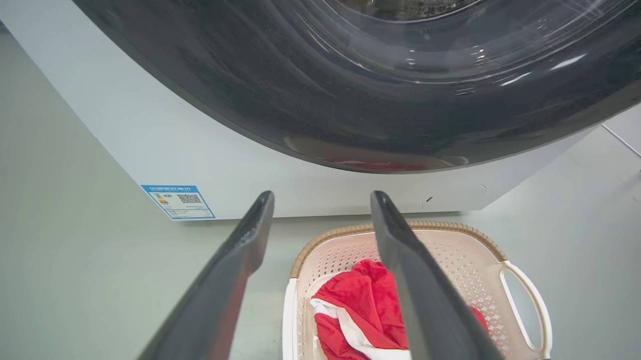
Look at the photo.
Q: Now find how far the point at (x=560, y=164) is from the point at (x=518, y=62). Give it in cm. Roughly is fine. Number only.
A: 76
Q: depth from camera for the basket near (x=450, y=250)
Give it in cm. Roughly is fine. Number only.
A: 38
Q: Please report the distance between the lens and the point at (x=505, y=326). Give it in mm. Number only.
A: 310
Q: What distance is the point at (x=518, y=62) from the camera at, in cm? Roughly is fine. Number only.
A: 21
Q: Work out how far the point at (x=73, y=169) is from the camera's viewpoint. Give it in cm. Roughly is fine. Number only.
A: 45
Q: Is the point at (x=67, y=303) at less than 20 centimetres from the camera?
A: nope
